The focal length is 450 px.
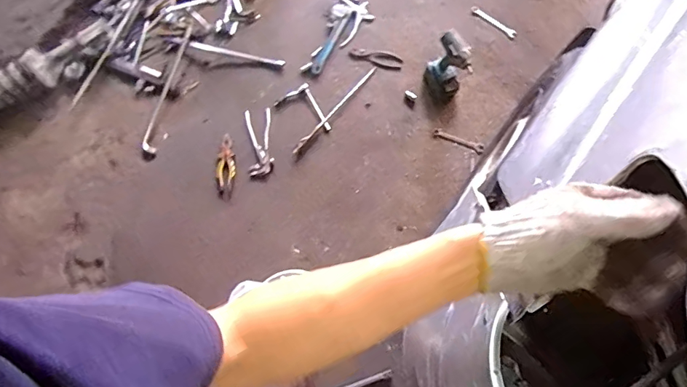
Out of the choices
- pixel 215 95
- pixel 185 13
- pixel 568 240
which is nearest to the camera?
pixel 568 240

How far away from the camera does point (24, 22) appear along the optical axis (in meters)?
1.782

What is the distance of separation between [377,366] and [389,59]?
111.0 centimetres

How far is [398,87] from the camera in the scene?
5.549ft

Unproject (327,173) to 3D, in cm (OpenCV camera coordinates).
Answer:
(-5.8, -7.0, 158.2)

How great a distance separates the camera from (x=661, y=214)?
30.5 cm

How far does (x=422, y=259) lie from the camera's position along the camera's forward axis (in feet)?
1.127

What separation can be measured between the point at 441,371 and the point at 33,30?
6.670ft

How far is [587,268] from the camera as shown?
0.354 m

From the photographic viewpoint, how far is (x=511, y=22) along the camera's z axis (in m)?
1.877

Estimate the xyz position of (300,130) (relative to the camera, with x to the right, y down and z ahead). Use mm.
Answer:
(-153, -227, 1622)

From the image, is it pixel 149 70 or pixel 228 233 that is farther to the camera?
pixel 149 70

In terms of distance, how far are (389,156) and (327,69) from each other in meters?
0.420

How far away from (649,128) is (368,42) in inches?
57.90

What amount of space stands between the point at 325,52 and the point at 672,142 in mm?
1522

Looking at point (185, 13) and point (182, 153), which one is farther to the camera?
point (185, 13)

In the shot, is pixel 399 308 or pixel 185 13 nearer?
pixel 399 308

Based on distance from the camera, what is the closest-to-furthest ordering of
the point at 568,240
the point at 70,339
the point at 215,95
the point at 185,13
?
the point at 70,339 < the point at 568,240 < the point at 215,95 < the point at 185,13

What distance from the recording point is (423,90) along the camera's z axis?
1662 mm

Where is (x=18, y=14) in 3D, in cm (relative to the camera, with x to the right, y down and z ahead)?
(-128.3, -70.5, 177.7)

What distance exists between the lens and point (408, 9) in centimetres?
184.6

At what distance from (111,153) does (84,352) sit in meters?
1.621

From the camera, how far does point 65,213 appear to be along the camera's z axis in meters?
1.600
